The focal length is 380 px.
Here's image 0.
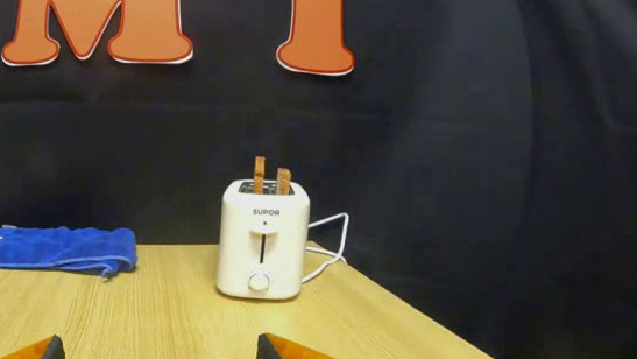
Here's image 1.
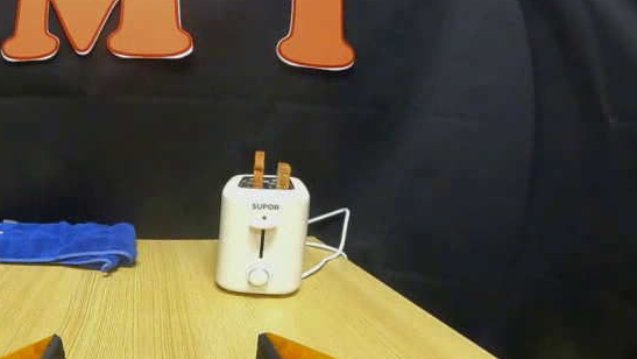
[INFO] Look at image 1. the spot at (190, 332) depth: 37.3 centimeters
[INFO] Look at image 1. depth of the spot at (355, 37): 73.4 centimeters
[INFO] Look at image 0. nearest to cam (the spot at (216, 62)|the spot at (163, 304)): the spot at (163, 304)
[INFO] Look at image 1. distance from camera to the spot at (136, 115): 60.4 centimeters
